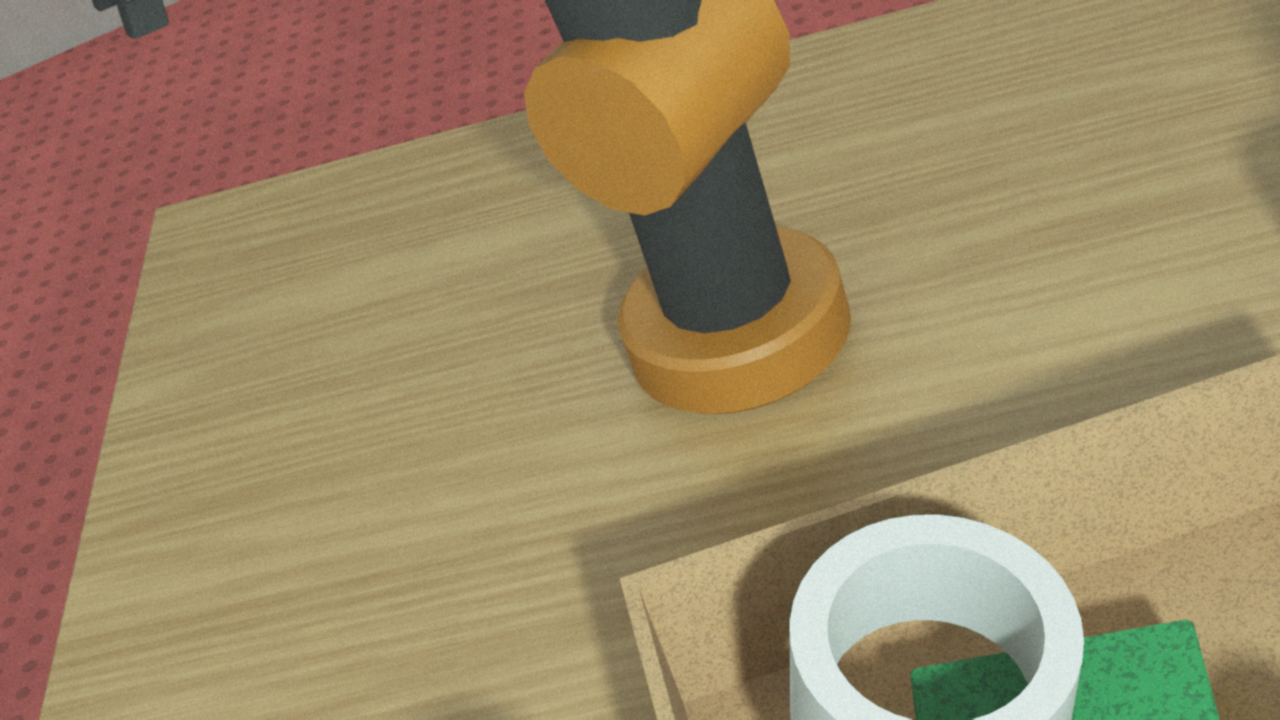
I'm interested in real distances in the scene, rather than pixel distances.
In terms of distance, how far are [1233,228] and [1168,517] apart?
0.708 ft

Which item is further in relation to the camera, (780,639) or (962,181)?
(962,181)

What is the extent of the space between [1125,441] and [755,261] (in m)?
0.23

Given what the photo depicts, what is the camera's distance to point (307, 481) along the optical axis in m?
1.10

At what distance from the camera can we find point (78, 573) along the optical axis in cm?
109.1

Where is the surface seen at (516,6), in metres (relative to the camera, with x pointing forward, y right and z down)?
(3.186, -0.182, -0.521)

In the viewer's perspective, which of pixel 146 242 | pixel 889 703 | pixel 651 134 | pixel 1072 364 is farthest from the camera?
pixel 146 242

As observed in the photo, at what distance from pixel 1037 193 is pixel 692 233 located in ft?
0.70

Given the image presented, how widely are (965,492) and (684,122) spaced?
0.21 metres

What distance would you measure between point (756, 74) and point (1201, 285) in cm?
23.8

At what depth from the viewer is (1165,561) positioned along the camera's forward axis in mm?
892

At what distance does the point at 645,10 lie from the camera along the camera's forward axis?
0.94m

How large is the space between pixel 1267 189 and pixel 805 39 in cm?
32.9

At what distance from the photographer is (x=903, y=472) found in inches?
38.69

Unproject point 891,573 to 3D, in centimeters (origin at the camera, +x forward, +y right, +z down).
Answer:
(79.5, 9.2, 7.8)

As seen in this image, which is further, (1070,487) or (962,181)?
(962,181)

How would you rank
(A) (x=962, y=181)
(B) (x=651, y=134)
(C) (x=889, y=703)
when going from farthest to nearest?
1. (A) (x=962, y=181)
2. (B) (x=651, y=134)
3. (C) (x=889, y=703)

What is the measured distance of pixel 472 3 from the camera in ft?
10.60

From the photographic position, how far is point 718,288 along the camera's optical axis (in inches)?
40.35

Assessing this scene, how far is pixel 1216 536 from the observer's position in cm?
89.5

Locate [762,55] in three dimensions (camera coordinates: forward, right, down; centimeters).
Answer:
(97.9, 5.5, -13.8)

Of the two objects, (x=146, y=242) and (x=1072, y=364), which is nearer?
(x=1072, y=364)

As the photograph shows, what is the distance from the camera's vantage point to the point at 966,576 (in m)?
0.80
